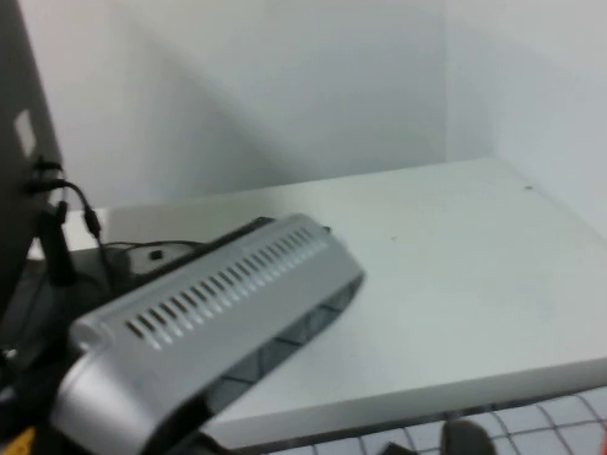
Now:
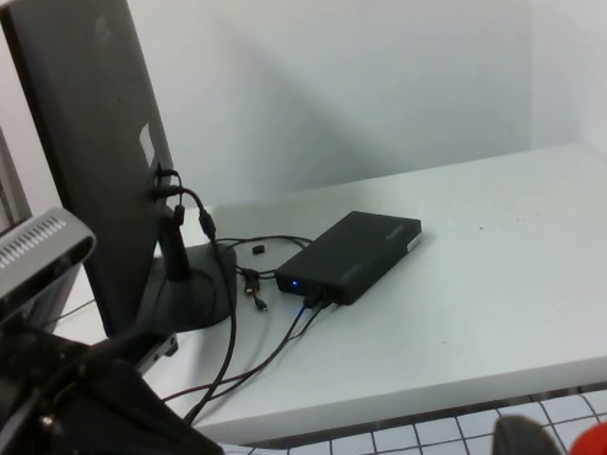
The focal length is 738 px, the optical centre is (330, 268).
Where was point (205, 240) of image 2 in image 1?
[92, 242]
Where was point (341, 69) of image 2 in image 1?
[252, 70]
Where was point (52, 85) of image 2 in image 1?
out of view
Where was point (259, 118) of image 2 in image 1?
[163, 117]
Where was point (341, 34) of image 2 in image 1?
[252, 33]
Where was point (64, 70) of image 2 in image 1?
out of view
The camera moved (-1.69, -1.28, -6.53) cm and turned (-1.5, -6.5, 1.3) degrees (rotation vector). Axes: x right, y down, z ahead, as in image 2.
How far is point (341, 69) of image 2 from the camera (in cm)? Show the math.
In image 1: (252, 70)
Lens distortion: small
Corrected for the turn = (252, 70) rotated by (1.5, 6.5, -1.3) degrees = (331, 51)
Disparity in y = 51 − 69 = -18 px
Pixels from centre = 51 − 268 = -217 px
Depth = (focal length × move down − pixels from centre × move ahead) / disparity = (738 × (-1.28) − (-217) × (-6.53)) / (-18) = (-944.64 − 1417.01) / (-18) = -2361.65 / (-18) = 131.2 cm
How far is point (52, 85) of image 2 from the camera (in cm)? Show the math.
In image 1: out of view, so can't triangulate
Depth by eye ≈ 60.4 cm
